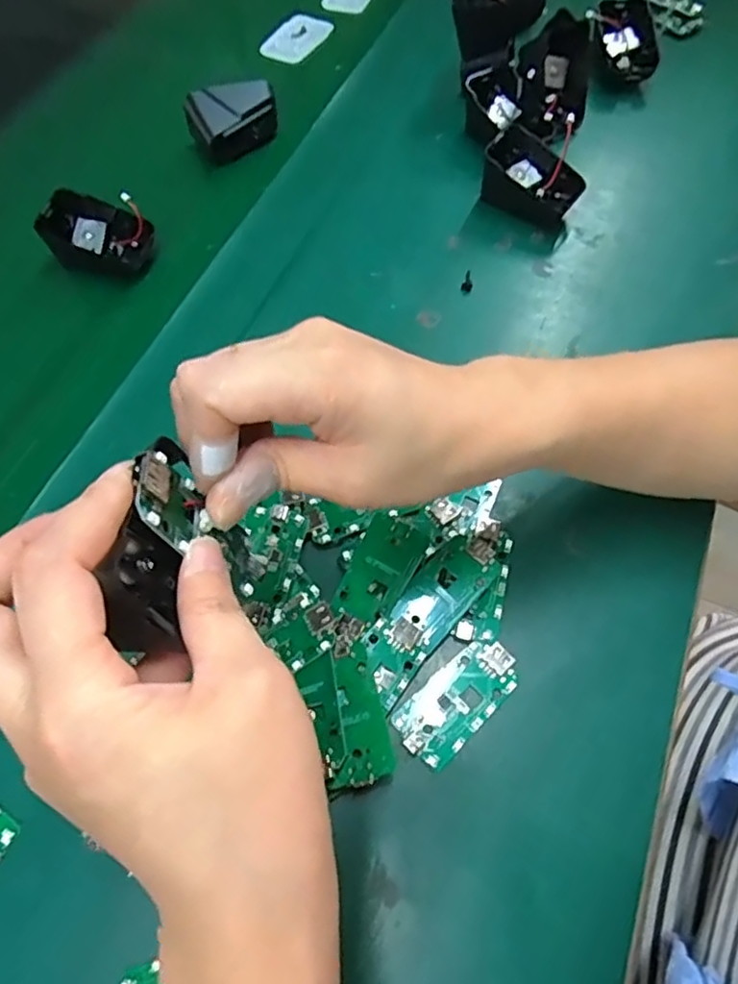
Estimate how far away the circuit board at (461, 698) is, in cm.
29.5
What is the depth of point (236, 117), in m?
0.466
